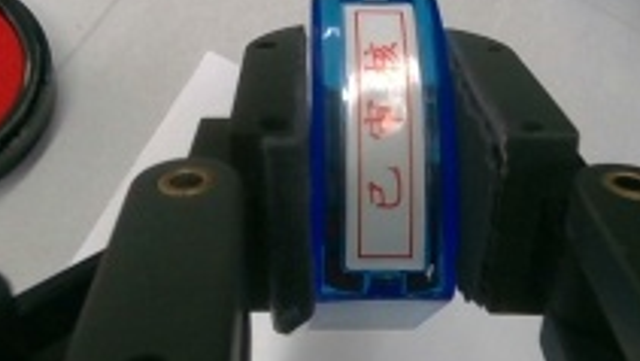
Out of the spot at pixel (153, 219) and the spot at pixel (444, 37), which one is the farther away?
the spot at pixel (444, 37)
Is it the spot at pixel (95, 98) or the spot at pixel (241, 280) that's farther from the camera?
the spot at pixel (95, 98)
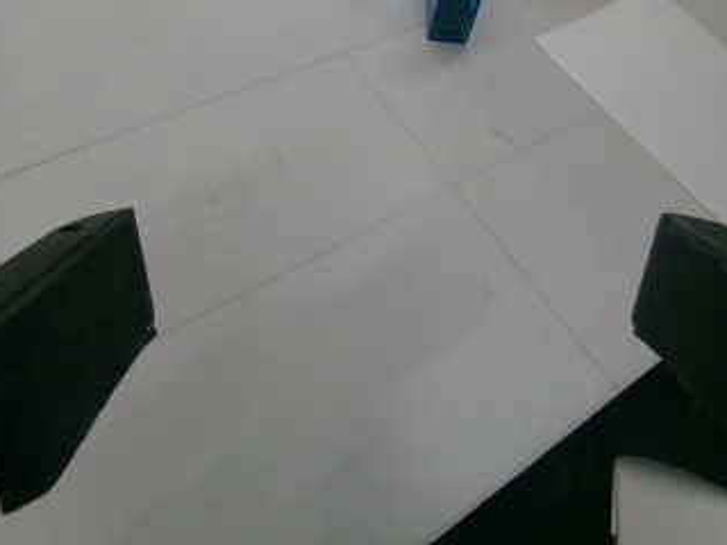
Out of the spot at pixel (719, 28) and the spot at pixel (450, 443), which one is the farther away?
the spot at pixel (719, 28)
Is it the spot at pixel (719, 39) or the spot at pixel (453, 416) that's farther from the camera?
the spot at pixel (719, 39)
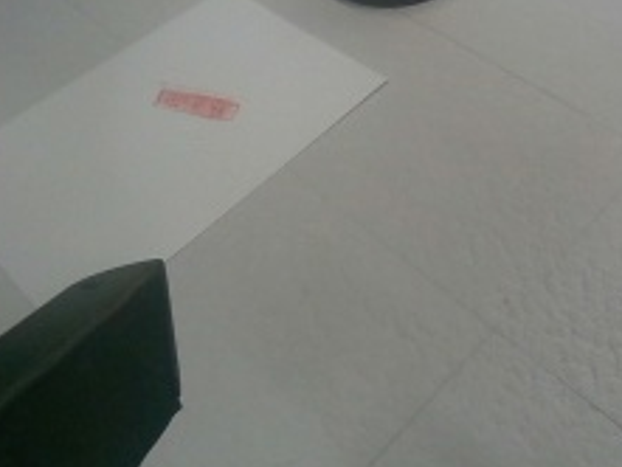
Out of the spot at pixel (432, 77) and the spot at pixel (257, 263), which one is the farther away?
the spot at pixel (432, 77)
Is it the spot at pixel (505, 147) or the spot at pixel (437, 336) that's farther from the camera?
the spot at pixel (505, 147)
